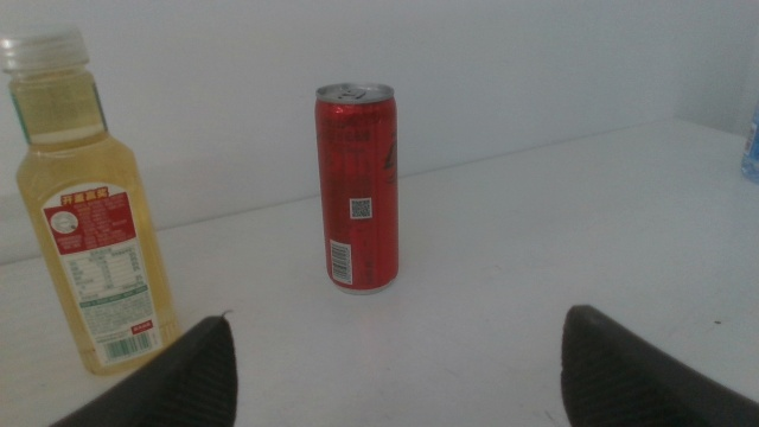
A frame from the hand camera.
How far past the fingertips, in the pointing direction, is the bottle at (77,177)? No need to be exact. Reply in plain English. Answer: Looks like 0.17 meters.
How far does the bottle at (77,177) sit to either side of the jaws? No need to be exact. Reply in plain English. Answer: Best guess: 0.16 meters left.
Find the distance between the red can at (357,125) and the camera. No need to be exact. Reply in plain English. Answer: The camera is 0.34 meters from the red can.
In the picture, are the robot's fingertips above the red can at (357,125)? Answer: No.
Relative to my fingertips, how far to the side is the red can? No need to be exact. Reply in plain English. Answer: Roughly 0.02 meters left for the red can.
